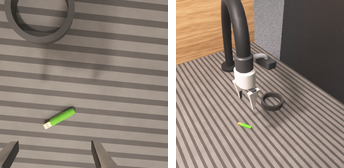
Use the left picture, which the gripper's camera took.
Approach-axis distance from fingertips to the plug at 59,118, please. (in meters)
The fingertips would draw level with the plug at 59,118 after a forward move of 0.100 meters.

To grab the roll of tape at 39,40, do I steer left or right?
Compared with the jaws, the roll of tape at 39,40 is off to the left.

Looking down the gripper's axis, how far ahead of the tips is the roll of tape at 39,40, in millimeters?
Moving straight along its axis, the tool tip reaches the level of the roll of tape at 39,40 after 87 millimeters.

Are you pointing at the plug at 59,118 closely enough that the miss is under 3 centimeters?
Yep

